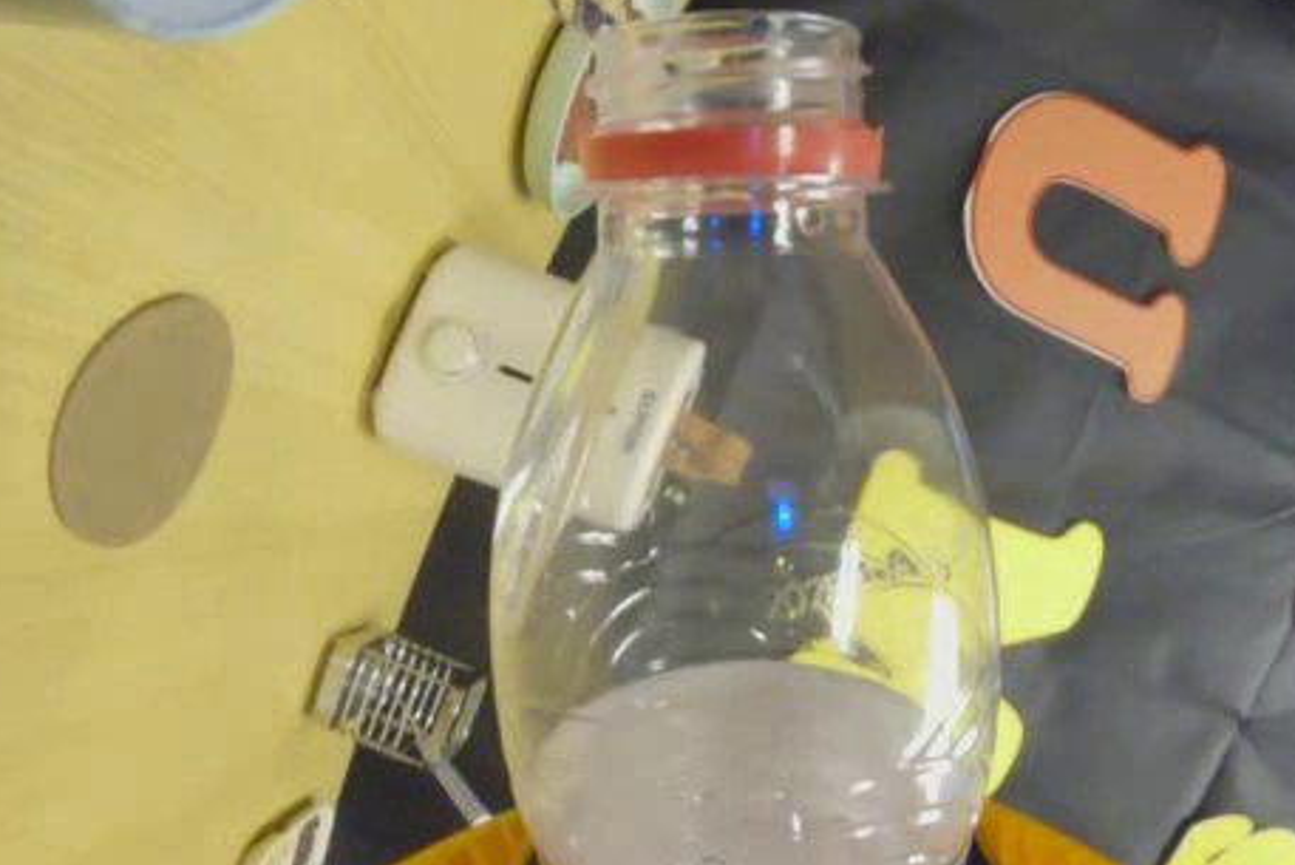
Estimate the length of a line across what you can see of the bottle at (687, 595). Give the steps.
Actual size ≈ 5.4 cm
Edges: (491, 595), (993, 595)
Size in the image = 993 - 491 = 502 px
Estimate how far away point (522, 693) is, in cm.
9.7
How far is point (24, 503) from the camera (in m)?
0.216
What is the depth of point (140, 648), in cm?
30.2
